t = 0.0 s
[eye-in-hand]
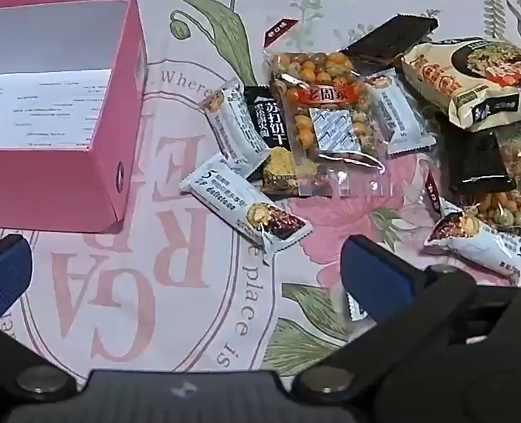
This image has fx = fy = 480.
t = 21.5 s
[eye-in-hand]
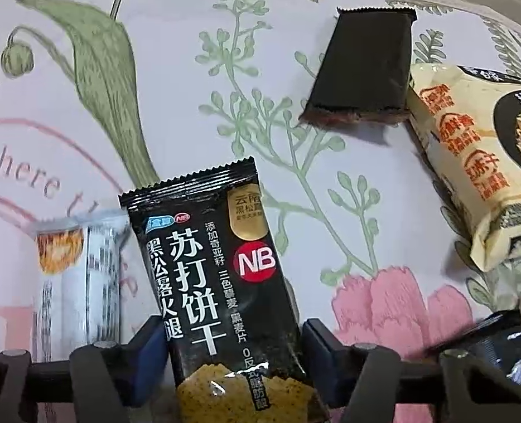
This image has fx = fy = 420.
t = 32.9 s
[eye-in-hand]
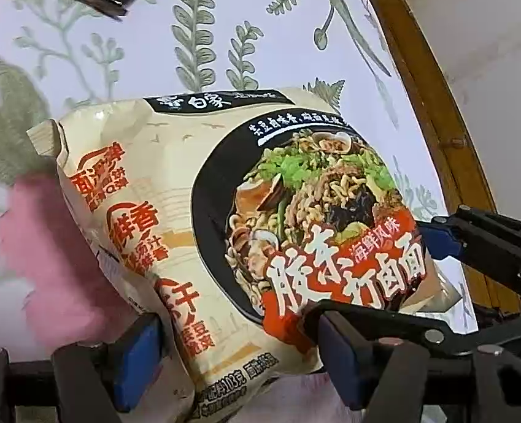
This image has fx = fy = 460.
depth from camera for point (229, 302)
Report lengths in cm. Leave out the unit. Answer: 14.4
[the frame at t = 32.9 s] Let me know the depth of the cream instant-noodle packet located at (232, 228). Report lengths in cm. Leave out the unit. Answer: 15.9
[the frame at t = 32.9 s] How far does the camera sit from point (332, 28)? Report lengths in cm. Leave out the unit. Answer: 43.1
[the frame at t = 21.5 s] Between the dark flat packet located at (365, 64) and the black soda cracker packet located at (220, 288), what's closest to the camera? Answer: black soda cracker packet
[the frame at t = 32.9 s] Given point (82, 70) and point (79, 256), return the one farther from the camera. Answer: point (82, 70)
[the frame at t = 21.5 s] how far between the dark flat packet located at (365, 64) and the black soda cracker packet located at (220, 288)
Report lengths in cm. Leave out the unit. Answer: 16.9
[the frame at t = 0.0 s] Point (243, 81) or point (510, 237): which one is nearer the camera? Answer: point (510, 237)
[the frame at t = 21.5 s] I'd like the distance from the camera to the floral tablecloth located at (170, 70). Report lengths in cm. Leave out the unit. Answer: 23.4
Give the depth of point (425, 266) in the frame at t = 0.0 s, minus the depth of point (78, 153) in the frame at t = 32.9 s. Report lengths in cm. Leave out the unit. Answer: 22.6
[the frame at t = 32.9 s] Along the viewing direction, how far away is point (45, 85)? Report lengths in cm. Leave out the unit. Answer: 23.1
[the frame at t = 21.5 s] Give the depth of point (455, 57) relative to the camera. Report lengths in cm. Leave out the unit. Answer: 30.7
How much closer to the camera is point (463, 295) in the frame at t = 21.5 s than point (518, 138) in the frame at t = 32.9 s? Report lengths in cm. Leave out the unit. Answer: 113.9
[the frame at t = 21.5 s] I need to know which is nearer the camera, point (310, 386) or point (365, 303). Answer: point (310, 386)
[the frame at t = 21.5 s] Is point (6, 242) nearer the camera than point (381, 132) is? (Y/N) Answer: Y
